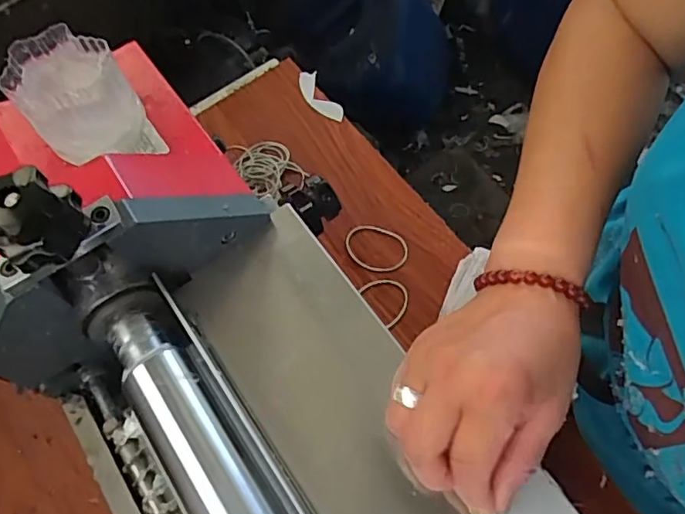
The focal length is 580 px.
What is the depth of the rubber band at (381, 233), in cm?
60.4
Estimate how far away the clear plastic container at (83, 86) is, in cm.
42.5
